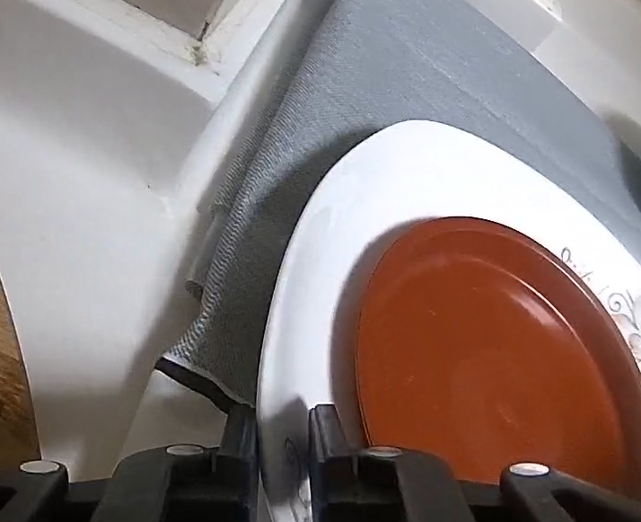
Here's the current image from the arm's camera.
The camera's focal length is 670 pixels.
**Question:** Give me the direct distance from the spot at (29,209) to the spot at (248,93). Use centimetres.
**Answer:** approx. 10.9 centimetres

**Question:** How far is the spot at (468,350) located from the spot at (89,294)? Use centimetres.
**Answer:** approx. 12.2 centimetres

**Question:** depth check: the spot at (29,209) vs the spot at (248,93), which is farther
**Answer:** the spot at (248,93)

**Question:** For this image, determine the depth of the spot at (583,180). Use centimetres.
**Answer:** approx. 37.3 centimetres

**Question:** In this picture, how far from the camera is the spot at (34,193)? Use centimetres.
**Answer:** approx. 20.9 centimetres

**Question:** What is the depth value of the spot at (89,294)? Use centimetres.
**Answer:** approx. 20.2 centimetres

